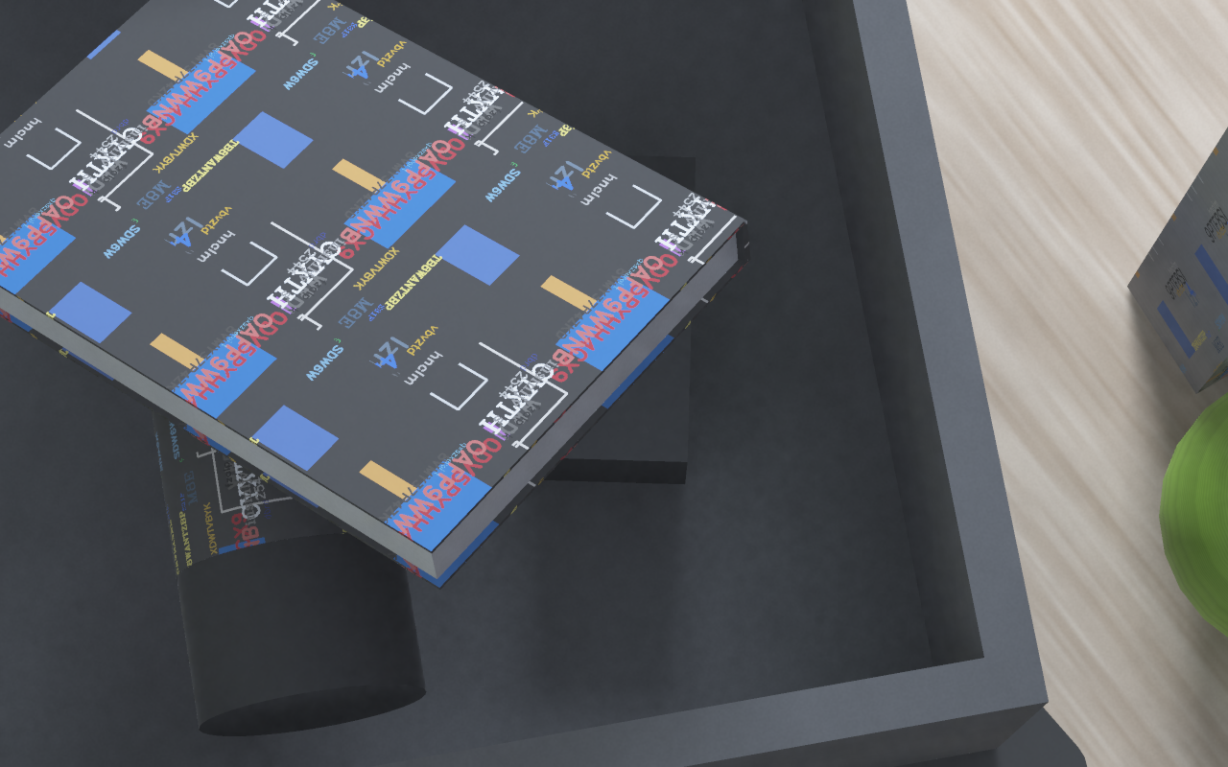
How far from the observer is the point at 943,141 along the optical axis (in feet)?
3.302

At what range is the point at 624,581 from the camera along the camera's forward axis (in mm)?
977

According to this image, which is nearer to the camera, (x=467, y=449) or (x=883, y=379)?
(x=467, y=449)

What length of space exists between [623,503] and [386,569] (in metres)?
0.110

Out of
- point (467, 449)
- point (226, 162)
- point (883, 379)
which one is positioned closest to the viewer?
point (467, 449)

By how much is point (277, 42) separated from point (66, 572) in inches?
7.00

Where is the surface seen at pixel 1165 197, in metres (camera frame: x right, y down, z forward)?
(0.161, -0.054, 1.003)

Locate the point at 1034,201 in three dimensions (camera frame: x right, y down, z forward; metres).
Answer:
(0.123, -0.053, 1.003)

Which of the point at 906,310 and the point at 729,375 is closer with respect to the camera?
the point at 906,310

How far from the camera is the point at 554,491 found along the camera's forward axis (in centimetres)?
98.2

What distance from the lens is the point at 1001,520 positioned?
33.93 inches

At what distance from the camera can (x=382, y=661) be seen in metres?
0.880

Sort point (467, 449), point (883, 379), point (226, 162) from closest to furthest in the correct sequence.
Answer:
point (467, 449), point (226, 162), point (883, 379)

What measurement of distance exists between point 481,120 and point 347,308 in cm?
6.7

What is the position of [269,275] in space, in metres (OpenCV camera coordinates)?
(-0.085, -0.027, 0.848)

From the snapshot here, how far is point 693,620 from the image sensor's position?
0.975m

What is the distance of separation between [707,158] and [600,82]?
39 mm

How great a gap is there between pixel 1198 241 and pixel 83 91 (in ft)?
0.965

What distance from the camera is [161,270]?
852 millimetres

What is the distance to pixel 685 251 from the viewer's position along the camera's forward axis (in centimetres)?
84.1

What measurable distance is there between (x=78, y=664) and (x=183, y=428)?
156 millimetres

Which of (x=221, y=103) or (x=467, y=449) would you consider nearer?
(x=467, y=449)

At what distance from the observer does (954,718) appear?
2.795 feet
